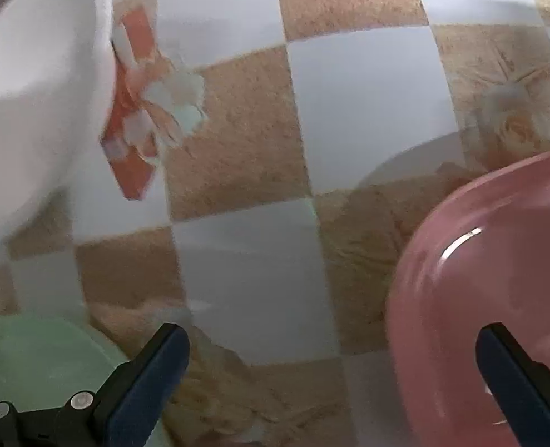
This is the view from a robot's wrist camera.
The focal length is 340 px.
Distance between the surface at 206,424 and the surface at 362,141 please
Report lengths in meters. 0.169
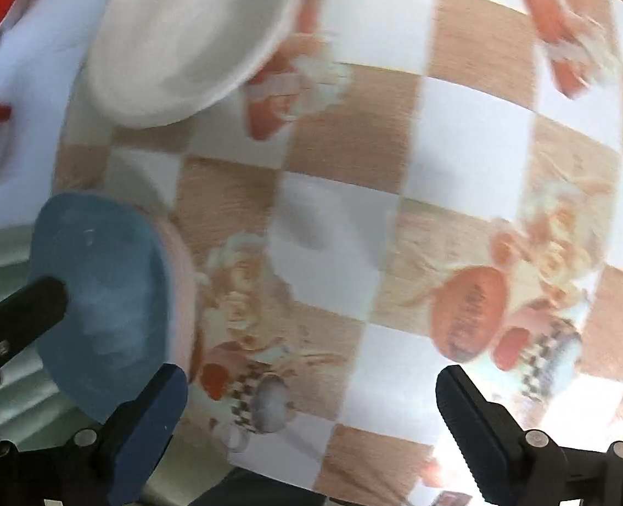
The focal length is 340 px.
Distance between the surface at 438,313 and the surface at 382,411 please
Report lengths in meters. 0.089
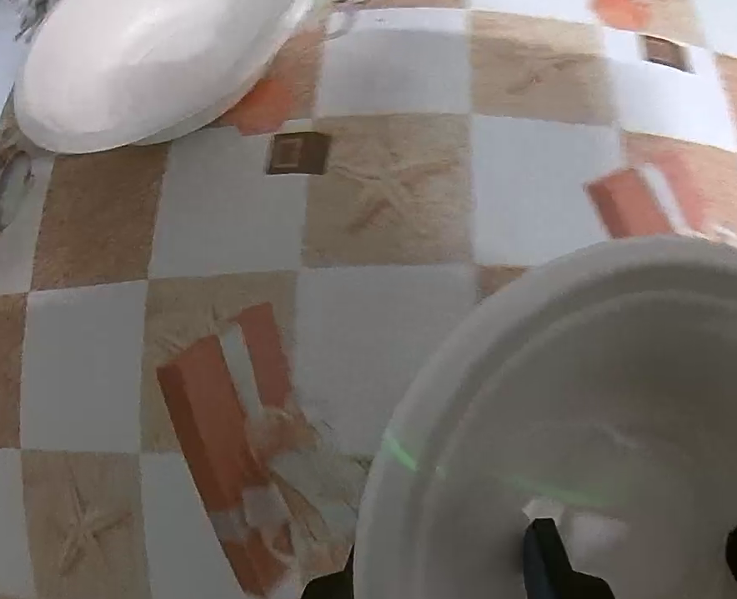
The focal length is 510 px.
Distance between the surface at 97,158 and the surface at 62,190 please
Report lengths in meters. 0.023
